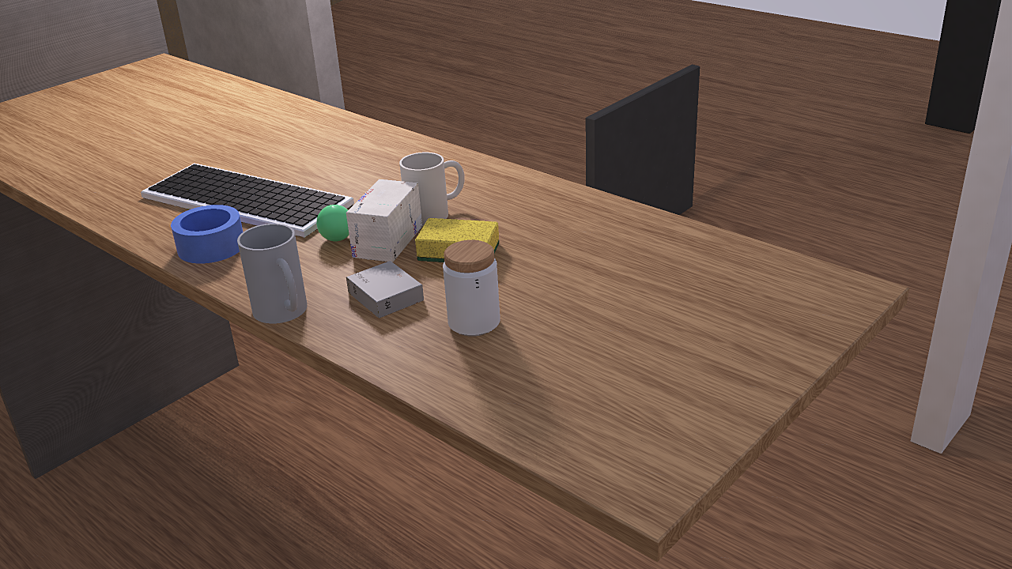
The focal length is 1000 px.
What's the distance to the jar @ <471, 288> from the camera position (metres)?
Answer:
1.26 m or so.
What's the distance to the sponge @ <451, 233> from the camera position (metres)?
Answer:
1.48 m or so.
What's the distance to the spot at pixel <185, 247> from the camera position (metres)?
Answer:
1.50 m or so.
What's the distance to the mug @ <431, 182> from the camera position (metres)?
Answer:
1.55 m or so.
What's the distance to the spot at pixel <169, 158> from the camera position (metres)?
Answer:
1.87 m or so.
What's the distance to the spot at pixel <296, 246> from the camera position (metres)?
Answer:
1.34 m or so.
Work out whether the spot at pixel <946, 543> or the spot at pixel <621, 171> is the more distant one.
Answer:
The spot at pixel <621, 171> is the farther one.
